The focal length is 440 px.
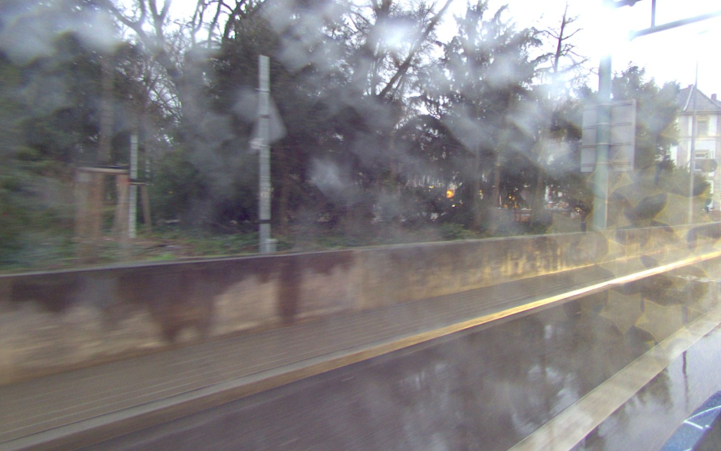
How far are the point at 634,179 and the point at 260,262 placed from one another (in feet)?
55.3

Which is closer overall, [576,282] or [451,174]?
[576,282]

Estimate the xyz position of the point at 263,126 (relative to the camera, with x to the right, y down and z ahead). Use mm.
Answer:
(-2031, -1986, 8980)

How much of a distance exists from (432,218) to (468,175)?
405 centimetres

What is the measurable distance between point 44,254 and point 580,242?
1027 centimetres

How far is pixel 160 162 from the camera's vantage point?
11377mm

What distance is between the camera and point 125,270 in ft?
18.6

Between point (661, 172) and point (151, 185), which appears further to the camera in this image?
point (661, 172)

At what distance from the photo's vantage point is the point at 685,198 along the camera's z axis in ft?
72.1

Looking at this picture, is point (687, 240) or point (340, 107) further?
point (687, 240)

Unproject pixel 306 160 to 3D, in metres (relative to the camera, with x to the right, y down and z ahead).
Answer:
(-1.07, -1.24, 8.49)

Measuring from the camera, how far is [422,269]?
6.36 m

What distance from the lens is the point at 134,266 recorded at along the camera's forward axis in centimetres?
534

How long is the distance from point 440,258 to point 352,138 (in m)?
3.78

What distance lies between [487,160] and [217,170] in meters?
13.4

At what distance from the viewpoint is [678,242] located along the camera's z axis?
50.9 ft

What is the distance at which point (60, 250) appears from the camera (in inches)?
252

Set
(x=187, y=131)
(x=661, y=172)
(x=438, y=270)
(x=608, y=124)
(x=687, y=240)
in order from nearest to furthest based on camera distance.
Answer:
(x=438, y=270), (x=187, y=131), (x=608, y=124), (x=687, y=240), (x=661, y=172)

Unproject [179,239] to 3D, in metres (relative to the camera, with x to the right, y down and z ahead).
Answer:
(-4.09, 0.31, 9.76)

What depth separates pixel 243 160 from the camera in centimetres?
844

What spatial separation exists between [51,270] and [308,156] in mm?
4713

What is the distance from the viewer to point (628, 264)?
10.8 m

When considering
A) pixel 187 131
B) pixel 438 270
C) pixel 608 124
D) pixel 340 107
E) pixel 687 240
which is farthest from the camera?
pixel 687 240
